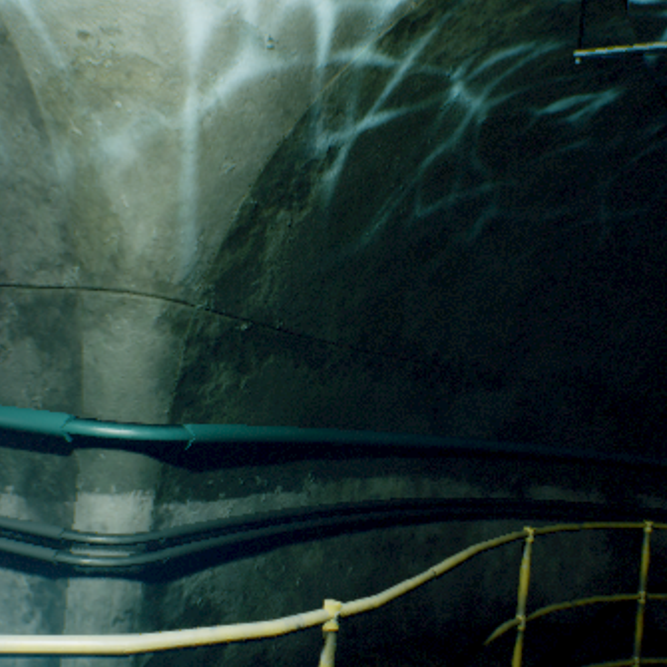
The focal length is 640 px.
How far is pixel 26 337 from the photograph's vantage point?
10.2 ft

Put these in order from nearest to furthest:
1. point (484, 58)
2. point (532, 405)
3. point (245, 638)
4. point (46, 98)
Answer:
point (245, 638) < point (46, 98) < point (484, 58) < point (532, 405)

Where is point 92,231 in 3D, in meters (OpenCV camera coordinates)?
(-1.01, -0.42, 2.86)

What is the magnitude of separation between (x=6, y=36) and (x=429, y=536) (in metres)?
4.28

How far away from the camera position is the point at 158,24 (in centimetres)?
250

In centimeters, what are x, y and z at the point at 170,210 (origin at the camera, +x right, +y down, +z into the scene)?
(-68, -51, 285)

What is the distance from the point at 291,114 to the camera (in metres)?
2.95

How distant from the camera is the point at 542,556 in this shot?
5.67 meters

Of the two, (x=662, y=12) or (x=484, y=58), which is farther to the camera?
(x=484, y=58)

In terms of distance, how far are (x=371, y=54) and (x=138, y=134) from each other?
1072mm

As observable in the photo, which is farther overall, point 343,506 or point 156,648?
point 343,506

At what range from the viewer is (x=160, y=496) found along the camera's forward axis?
3.06 metres

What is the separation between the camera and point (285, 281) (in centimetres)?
361

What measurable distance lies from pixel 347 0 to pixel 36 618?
3.00 m

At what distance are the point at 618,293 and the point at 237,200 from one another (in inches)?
149

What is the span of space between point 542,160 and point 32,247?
10.0ft

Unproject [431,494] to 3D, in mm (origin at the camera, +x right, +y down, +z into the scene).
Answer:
(824, 1354, 5148)

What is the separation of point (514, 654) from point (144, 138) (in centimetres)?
325

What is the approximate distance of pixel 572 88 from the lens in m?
3.64

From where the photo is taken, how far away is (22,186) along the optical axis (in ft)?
9.70

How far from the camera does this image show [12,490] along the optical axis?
3103mm

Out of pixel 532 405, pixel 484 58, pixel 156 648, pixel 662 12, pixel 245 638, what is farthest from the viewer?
pixel 532 405
